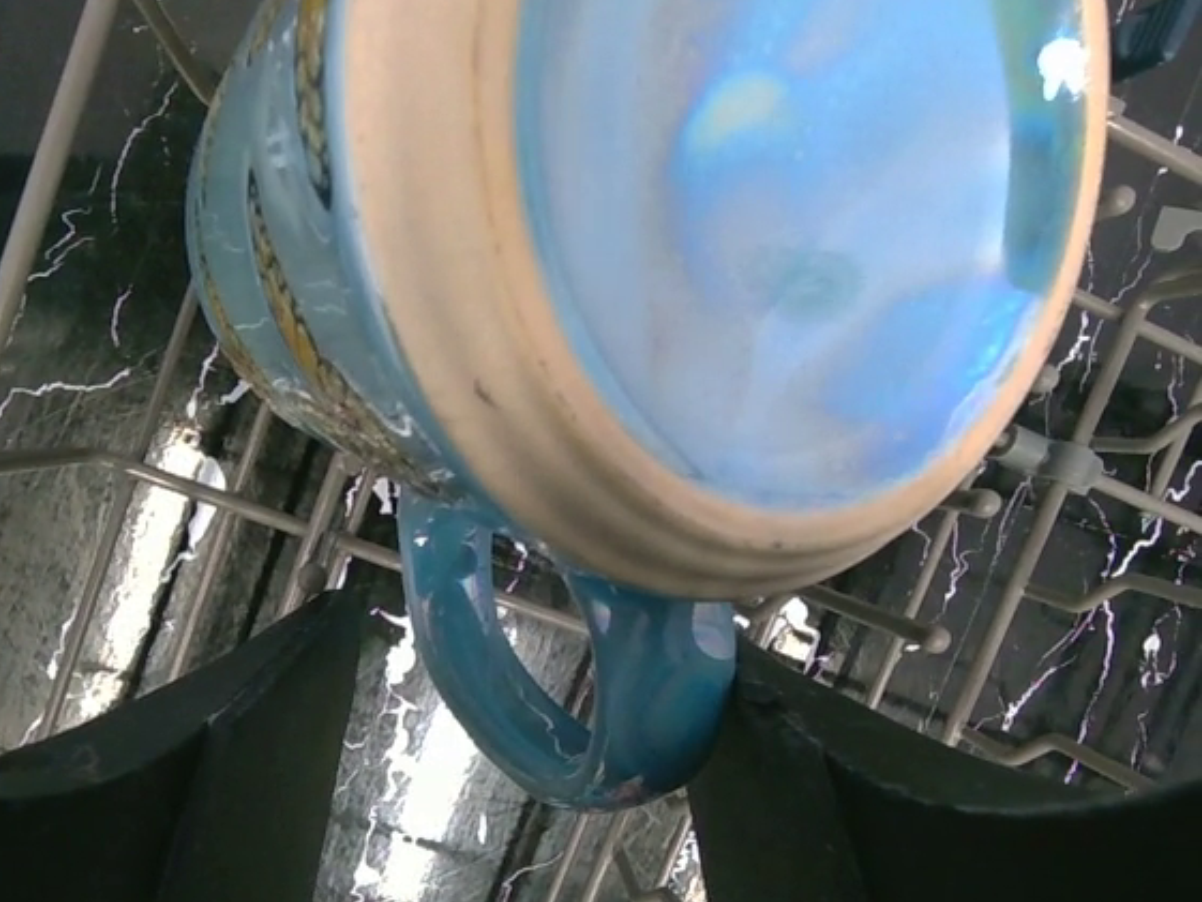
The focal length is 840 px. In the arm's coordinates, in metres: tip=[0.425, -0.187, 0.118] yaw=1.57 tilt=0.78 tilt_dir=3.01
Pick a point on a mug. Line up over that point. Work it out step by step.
Mug: pixel (832, 249)
Going straight down, the gripper lands at: (508, 624)
Offset right in the picture: about 0.021 m
Offset up in the picture: about 0.051 m
Picture right, in the arm's axes = (cos(yaw), sin(yaw)) = (cos(1.57), sin(1.57)) = (0.001, 1.000)
Picture up, in the arm's axes = (-sin(yaw), cos(yaw)) = (-1.000, 0.001)
Move = offset right * picture right + offset up * picture up = 0.021 * (0.001, 1.000) + 0.051 * (-1.000, 0.001) = (-0.051, 0.021) m
Target = tip + move = (0.425, -0.187) + (-0.051, 0.021) = (0.374, -0.166) m
Distance to move = sqrt((-0.051)^2 + 0.021^2) = 0.055 m
Already lined up (within 0.02 m)? 0.055 >= 0.02, so no
